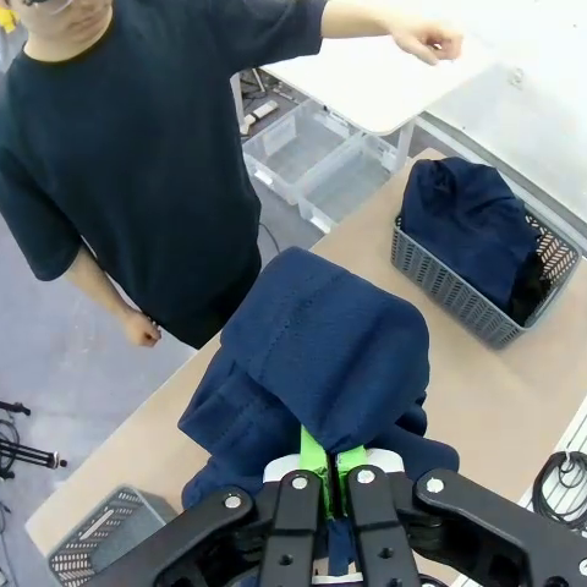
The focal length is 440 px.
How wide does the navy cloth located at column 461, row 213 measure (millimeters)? 258
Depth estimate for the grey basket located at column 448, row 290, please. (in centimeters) 74.5
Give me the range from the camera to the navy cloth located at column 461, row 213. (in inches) 30.6
